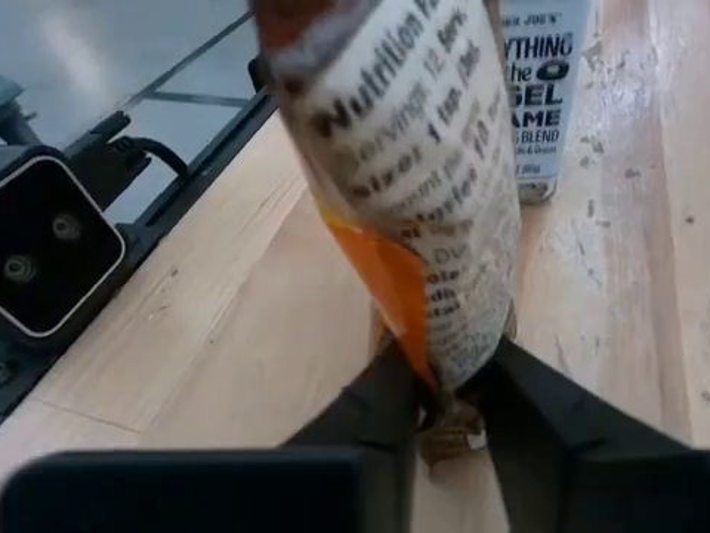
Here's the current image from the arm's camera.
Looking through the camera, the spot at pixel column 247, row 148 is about 23 cm away.
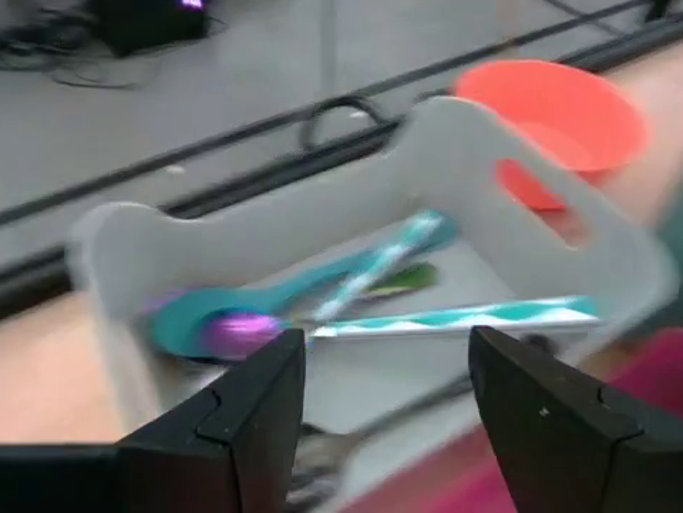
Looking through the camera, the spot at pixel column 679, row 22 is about 46 cm away.
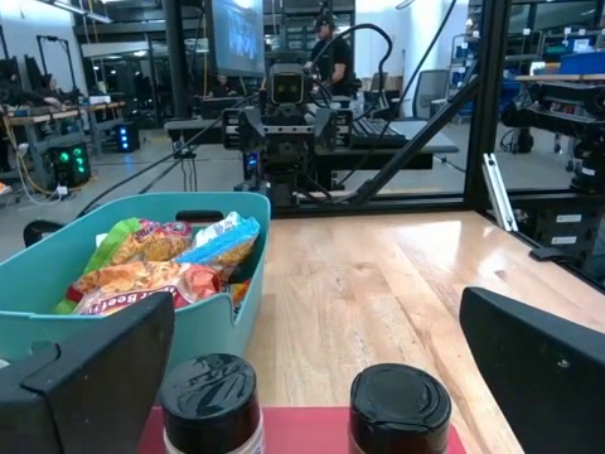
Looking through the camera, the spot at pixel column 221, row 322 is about 26 cm away.
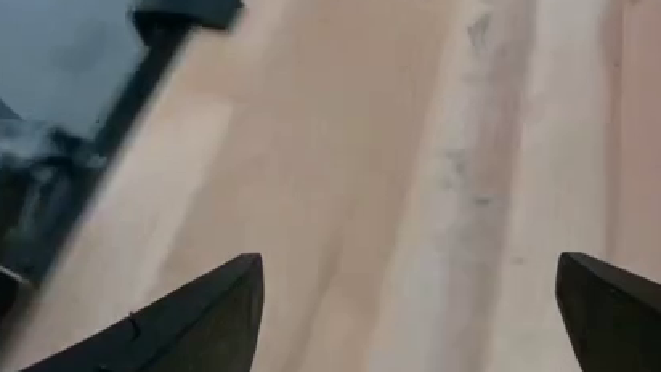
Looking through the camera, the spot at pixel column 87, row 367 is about 6 cm away.
